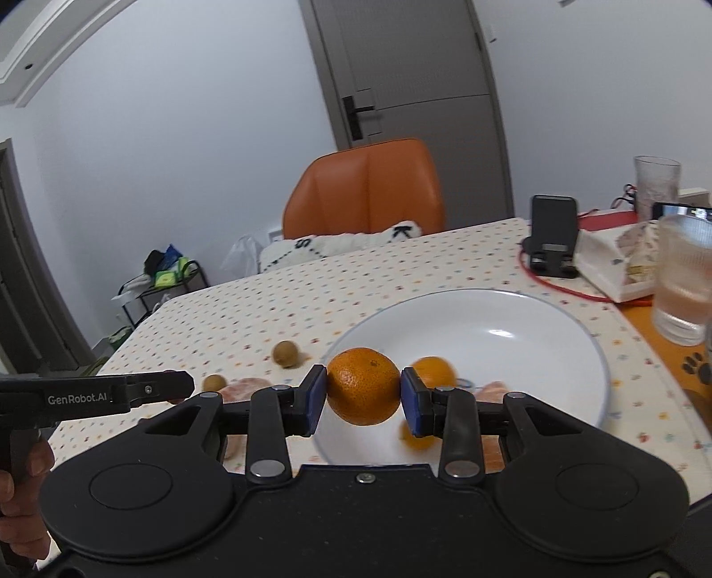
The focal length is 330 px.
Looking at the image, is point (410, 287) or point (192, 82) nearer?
point (410, 287)

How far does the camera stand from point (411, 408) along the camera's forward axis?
0.349 feet

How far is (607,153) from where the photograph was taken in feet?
2.489

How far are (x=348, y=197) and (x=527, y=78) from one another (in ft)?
3.260

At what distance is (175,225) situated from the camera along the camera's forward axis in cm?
177.8

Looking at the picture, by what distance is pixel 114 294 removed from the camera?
2.001 m

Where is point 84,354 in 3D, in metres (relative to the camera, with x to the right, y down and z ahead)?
(-2.373, 0.508, 2.016)

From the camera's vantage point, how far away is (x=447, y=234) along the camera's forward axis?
54.6 cm

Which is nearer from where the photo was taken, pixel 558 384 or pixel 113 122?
pixel 558 384

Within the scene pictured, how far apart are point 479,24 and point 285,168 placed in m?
1.330

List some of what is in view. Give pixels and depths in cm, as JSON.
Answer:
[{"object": "tangerine", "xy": [363, 386], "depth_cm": 12.6}, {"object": "white ceramic plate", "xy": [556, 320], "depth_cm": 23.2}]

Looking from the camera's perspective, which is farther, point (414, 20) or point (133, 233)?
point (133, 233)

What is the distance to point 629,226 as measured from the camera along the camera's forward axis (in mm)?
264

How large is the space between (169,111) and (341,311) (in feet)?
6.141

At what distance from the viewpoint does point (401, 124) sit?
1.536 meters

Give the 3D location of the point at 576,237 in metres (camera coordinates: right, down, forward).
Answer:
(0.259, -0.070, 0.349)

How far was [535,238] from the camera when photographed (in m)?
0.374

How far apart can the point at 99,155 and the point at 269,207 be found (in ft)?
4.362
